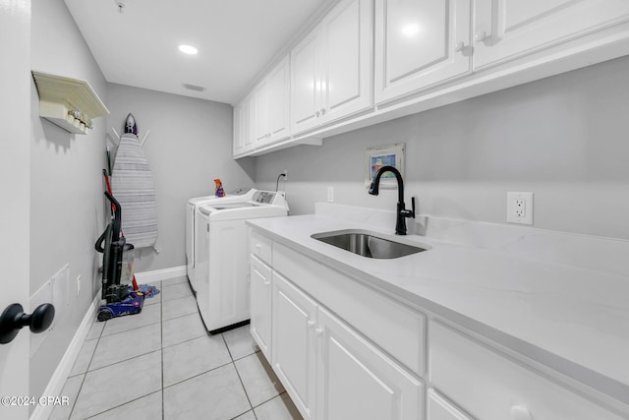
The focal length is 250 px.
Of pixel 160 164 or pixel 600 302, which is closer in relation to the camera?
pixel 600 302

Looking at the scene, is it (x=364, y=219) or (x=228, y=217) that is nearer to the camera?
(x=364, y=219)

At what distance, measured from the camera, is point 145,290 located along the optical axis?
276cm

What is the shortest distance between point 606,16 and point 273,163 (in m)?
2.74

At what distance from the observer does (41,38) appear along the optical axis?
1.31 metres

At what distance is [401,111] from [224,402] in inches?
70.5

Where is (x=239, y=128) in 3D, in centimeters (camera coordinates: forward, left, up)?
(317, 94, 102)

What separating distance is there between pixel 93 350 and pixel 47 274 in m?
0.84

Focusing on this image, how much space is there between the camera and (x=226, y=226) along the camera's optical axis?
6.55 ft

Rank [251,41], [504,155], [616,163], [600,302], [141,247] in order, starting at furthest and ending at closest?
[141,247], [251,41], [504,155], [616,163], [600,302]

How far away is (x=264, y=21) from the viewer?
175cm

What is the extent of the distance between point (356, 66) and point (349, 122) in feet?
0.90

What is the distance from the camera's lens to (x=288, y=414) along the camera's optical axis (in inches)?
52.5

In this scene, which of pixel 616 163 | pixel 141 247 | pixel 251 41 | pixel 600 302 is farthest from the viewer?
pixel 141 247

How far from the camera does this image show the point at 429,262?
0.90 m

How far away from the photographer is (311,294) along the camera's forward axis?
112 cm

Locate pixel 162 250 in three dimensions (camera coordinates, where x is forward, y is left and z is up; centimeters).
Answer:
(315, 189, -50)

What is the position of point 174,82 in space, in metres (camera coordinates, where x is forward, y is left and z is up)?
(2.76, 1.52, 1.39)

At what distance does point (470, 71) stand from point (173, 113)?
3275 millimetres

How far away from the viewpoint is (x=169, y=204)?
3164mm

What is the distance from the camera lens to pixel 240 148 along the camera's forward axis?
3.14 meters

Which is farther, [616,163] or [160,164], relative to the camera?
[160,164]

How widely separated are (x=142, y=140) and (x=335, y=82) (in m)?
2.62
